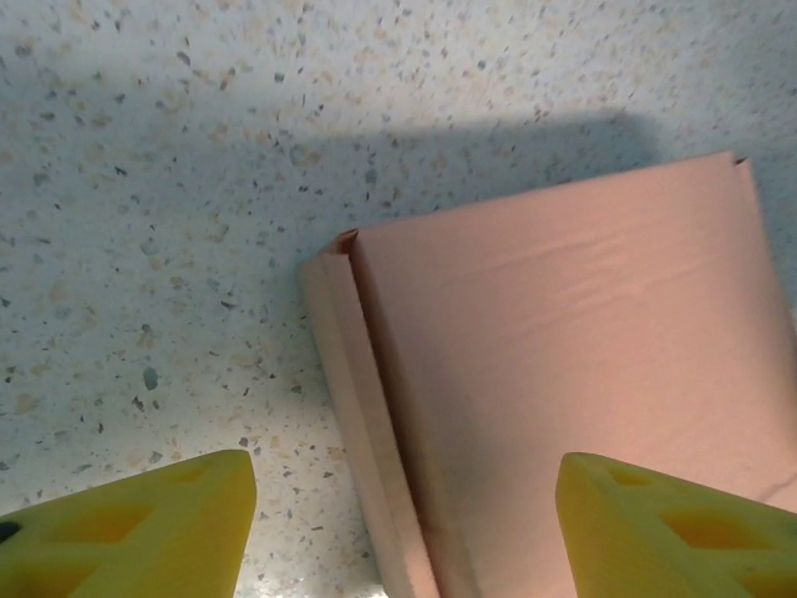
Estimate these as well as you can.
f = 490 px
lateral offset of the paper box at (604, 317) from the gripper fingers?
right: 5.4 cm
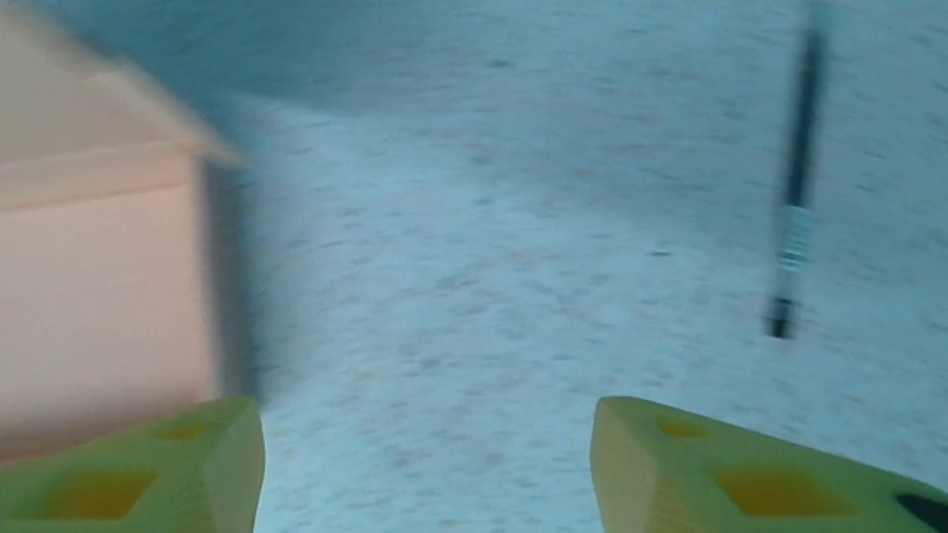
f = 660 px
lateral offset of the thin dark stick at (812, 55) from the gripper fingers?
right: 16.9 cm
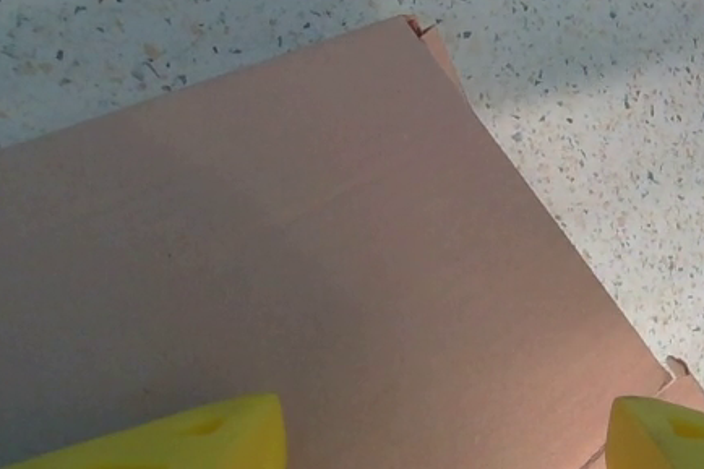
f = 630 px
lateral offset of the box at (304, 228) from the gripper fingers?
left: 2.5 cm
